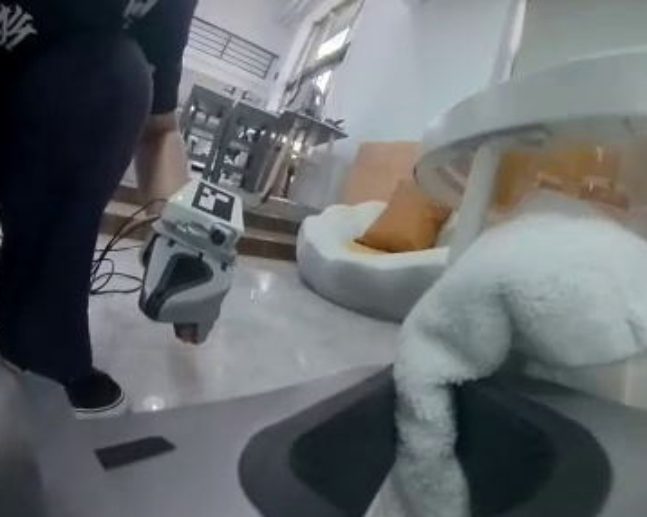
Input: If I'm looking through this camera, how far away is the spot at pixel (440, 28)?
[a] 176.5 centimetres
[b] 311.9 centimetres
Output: a
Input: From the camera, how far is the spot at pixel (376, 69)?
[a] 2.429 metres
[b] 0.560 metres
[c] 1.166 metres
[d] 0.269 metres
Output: a
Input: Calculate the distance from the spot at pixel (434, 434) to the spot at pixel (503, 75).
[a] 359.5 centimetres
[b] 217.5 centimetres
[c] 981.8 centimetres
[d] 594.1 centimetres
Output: b
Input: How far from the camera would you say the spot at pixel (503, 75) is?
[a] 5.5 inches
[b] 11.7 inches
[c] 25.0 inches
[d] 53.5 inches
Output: d
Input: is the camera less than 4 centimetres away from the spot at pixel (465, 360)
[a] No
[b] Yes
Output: a
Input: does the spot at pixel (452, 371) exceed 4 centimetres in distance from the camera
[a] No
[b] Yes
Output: b
